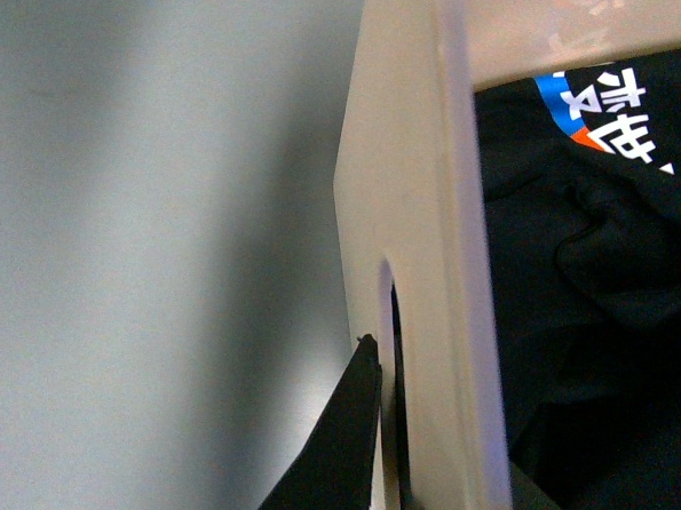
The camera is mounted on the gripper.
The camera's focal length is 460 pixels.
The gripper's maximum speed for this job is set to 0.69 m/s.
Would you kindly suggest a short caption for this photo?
Black cloth in a cream-coloured plastic container
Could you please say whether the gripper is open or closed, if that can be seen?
It can't be clearly told from this view
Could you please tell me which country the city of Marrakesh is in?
Morocco
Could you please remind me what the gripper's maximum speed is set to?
0.69 m/s
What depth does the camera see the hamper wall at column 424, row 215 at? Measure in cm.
6.7 centimetres
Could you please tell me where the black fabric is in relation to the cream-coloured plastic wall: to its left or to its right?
To its right
